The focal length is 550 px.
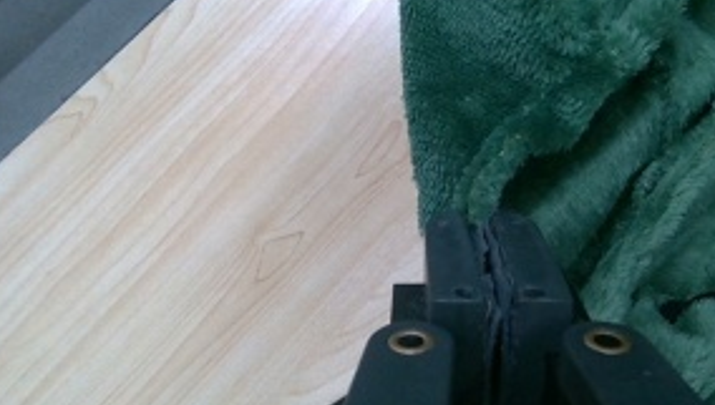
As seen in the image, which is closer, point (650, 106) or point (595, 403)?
point (595, 403)

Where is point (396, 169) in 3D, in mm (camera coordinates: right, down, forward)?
(19, -16, 266)

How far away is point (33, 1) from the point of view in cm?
134.4

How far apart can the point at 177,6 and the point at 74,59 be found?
39.18 inches

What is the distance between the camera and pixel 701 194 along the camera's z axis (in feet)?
0.343

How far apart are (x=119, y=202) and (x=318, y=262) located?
0.122 meters

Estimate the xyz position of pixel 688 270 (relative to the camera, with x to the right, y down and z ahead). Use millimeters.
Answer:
(83, 17, 127)

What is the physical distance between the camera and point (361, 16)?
0.314 m

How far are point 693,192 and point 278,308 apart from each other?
0.189 metres

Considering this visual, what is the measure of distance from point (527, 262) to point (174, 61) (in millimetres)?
304

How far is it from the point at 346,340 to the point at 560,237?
145mm

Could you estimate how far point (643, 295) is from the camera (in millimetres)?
114

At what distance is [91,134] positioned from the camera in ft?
1.094

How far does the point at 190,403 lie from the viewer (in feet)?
0.808

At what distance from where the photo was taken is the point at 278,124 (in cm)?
29.8

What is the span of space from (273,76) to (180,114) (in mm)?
57

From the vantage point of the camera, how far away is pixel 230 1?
1.148ft

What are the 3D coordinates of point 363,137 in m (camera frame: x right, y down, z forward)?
(0.004, -0.033, 0.279)

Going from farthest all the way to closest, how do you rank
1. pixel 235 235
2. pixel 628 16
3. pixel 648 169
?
1. pixel 235 235
2. pixel 648 169
3. pixel 628 16

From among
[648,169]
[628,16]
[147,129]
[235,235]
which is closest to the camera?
[628,16]

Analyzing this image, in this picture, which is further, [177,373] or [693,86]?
[177,373]

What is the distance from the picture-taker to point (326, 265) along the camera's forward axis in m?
0.255
